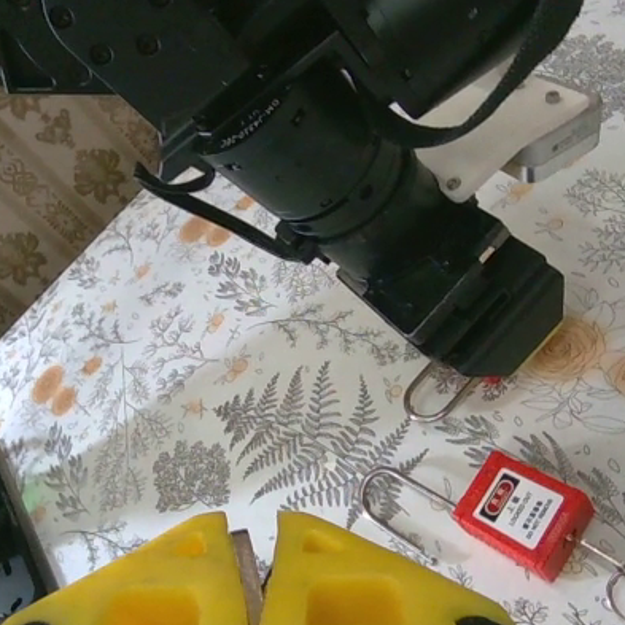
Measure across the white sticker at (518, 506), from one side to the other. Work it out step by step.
Physical size ≈ 2.5 cm
Opposite edges: (504, 532), (532, 483)
Size in the image = √((532 − 504)² + (532 − 483)²) = 56 px
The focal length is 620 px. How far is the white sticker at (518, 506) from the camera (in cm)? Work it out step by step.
Depth = focal length × physical size / size in the image = 620 × 2.5 / 56 = 27.7 cm
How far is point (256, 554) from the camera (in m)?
0.077
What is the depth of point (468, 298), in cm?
25.8
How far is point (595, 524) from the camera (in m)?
0.269
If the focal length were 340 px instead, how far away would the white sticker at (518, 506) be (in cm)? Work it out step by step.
Depth = focal length × physical size / size in the image = 340 × 2.5 / 56 = 15.2 cm
